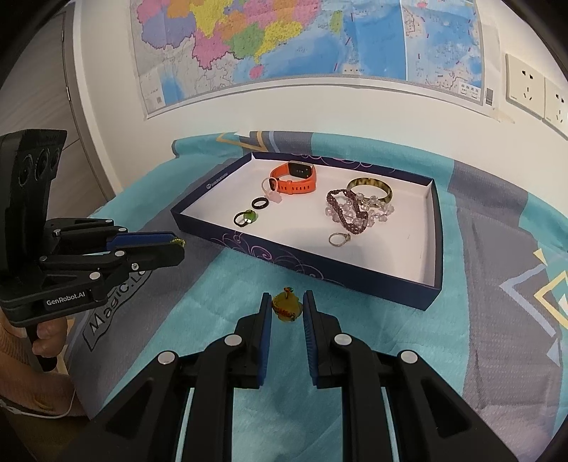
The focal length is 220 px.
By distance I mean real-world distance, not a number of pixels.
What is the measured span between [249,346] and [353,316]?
0.104 m

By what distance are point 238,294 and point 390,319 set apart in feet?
0.426

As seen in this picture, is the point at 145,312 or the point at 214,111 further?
the point at 214,111

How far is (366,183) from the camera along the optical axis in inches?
11.32

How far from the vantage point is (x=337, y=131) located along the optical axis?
34.5 cm

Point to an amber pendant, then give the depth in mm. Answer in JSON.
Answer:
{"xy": [285, 305], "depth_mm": 119}

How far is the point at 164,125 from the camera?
0.545 metres

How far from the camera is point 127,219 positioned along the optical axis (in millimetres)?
312

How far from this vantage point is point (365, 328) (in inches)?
5.83

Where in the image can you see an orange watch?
(294, 177)

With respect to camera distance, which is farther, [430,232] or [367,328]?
[430,232]

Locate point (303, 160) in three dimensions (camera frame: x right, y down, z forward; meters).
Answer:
(0.027, -0.132, 0.319)

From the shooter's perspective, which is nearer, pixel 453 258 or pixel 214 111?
pixel 453 258

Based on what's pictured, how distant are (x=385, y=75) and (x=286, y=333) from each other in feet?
1.232

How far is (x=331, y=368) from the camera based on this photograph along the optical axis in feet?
0.225

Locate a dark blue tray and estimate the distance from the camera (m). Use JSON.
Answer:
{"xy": [319, 267], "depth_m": 0.174}

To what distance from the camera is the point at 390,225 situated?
0.222 metres

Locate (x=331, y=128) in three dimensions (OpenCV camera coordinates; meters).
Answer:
(0.081, -0.211, 0.346)

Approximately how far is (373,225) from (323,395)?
0.175m

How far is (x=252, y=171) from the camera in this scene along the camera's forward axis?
353 millimetres
